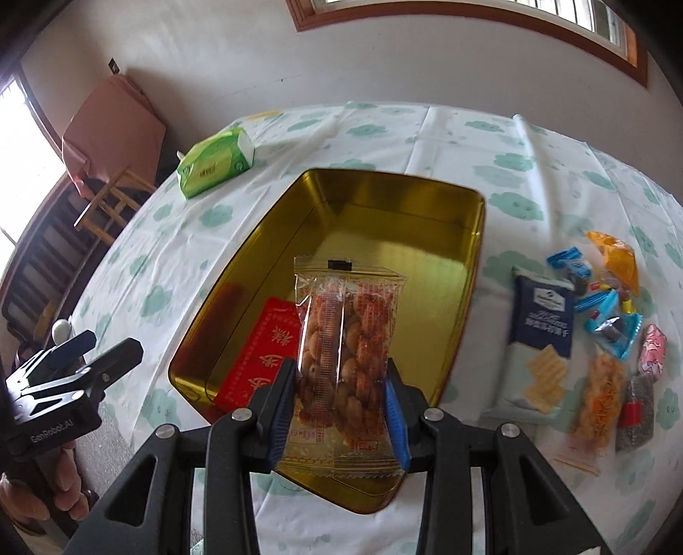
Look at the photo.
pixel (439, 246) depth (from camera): 221 millimetres.
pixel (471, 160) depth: 274 millimetres.
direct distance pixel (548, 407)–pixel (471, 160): 296 millimetres.
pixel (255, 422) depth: 74 millimetres.
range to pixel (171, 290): 281 millimetres.
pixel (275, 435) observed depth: 73 millimetres.
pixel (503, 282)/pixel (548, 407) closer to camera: Pixel (548, 407).
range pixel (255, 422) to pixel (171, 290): 278 millimetres.
